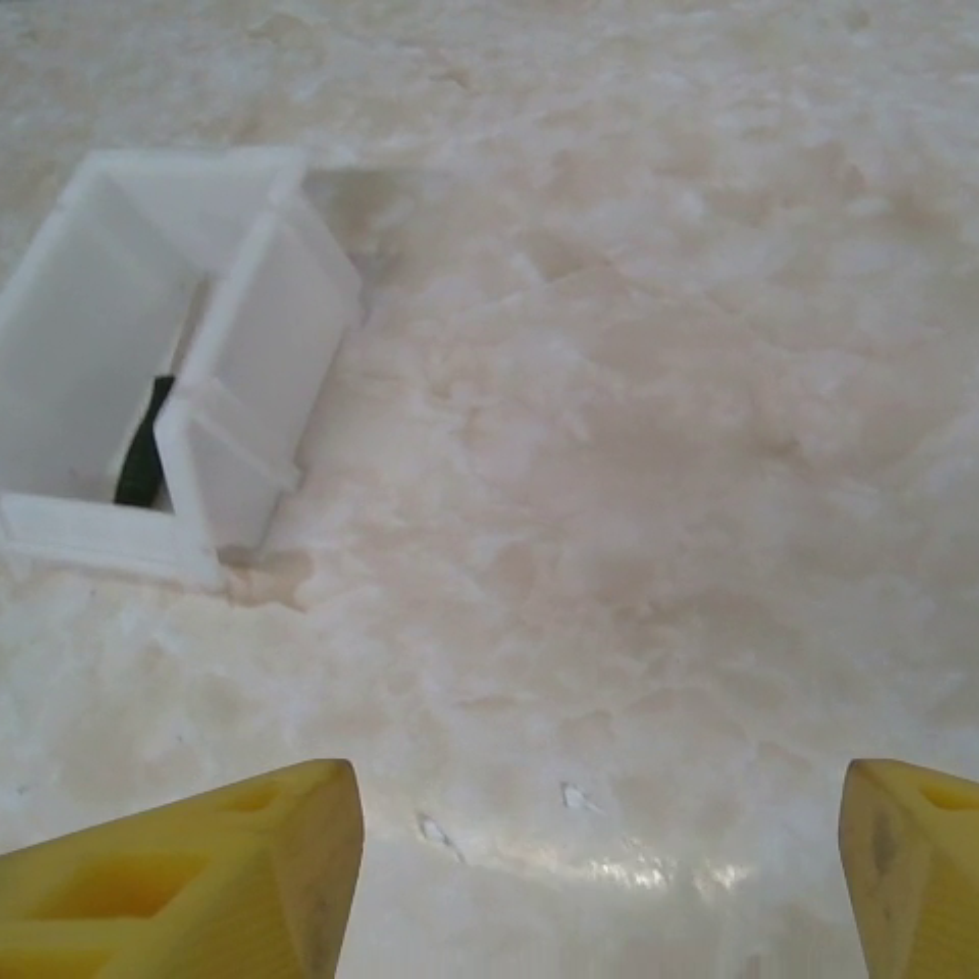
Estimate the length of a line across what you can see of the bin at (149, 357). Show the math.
Physical span ≈ 18.5 cm
Opposite edges: (74, 561), (222, 153)
Apparent span = √((222 - 74)² + (561 - 153)²) = 434 px
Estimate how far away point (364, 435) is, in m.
0.362
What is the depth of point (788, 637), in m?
0.285
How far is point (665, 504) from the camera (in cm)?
31.8
